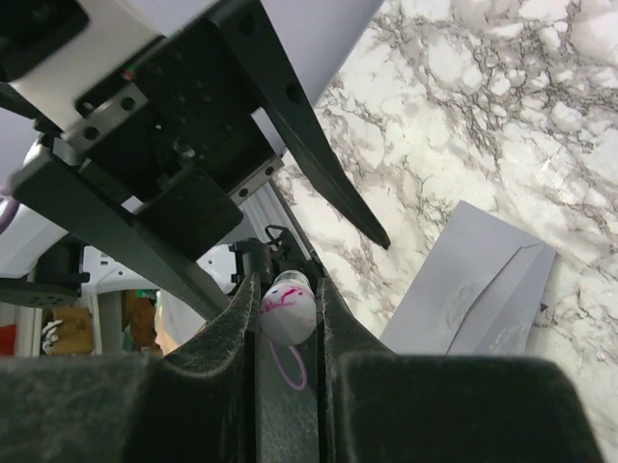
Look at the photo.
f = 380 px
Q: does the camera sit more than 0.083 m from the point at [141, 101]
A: yes
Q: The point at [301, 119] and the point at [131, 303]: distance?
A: 2.656 m
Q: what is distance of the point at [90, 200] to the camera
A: 0.151 m
